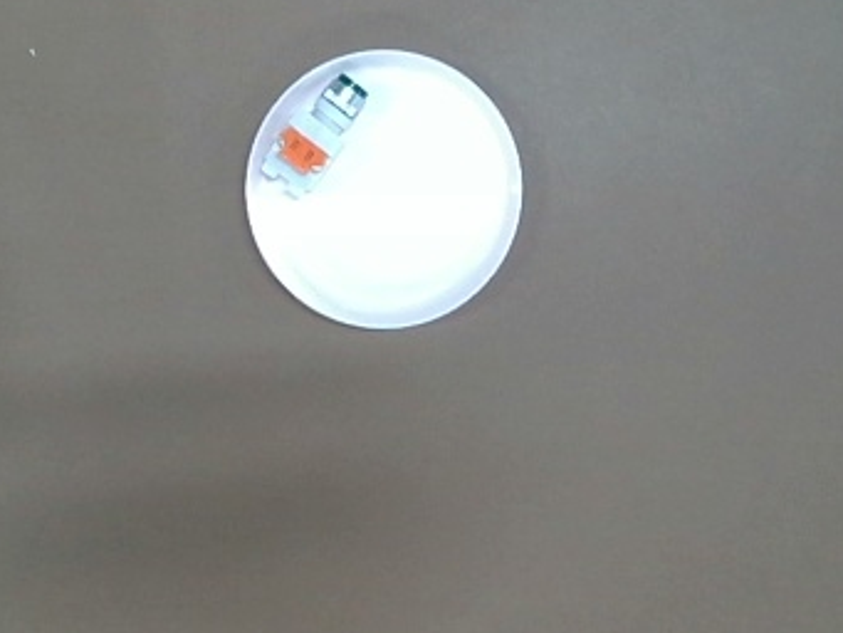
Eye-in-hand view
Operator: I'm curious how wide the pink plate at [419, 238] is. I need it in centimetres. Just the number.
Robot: 18.7
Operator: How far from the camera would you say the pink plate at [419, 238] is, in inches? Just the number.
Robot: 25.8
